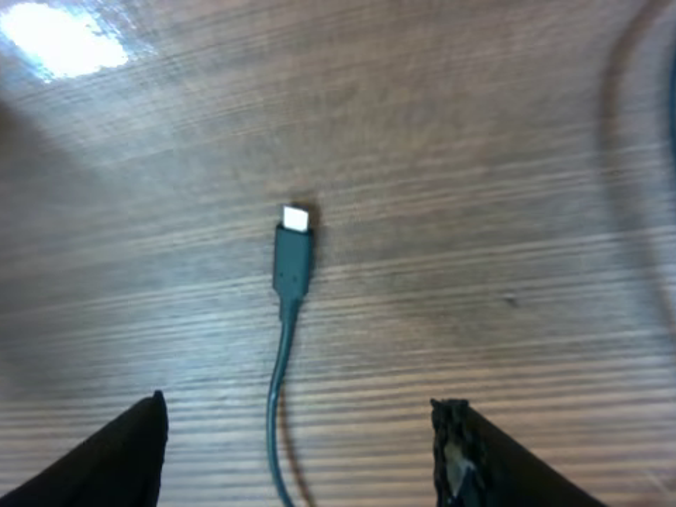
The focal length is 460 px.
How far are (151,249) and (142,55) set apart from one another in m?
0.062

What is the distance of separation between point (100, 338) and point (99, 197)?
6.0 centimetres

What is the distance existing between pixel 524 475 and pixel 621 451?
0.140 metres

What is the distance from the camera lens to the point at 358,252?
0.147 meters

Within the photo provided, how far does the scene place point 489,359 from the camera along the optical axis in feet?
0.529

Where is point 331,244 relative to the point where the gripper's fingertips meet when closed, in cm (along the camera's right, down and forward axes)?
(0.5, -3.7, 5.2)

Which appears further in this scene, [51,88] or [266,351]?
[266,351]

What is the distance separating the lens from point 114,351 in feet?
0.571

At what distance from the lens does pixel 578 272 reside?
145mm

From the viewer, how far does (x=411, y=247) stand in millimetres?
145

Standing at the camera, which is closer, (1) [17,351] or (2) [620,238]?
(2) [620,238]

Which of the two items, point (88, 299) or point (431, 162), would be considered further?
point (88, 299)

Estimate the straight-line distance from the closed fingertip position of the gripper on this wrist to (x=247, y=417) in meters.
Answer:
0.099

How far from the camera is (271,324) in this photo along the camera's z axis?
0.533 feet

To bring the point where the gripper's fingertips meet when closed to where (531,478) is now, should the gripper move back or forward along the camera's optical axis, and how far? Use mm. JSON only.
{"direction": "back", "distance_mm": 30}

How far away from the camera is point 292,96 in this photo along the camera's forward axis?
0.419 ft

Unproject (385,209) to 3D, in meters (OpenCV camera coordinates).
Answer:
(0.014, -0.013, 0.140)

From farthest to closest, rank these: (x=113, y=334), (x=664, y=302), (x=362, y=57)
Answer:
(x=113, y=334) → (x=664, y=302) → (x=362, y=57)

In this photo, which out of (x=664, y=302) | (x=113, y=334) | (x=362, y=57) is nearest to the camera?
(x=362, y=57)

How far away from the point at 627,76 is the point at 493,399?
110mm

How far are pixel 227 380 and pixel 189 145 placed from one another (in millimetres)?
91

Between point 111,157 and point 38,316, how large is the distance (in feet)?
0.255

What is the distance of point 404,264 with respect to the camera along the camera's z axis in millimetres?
148

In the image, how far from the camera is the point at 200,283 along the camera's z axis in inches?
6.18

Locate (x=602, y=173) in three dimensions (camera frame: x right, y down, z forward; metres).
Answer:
(0.073, -0.022, 0.131)

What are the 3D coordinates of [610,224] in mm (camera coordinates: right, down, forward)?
(78, -8, 137)

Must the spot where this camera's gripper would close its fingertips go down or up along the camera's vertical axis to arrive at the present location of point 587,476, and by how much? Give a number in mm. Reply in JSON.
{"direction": "down", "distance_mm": 51}
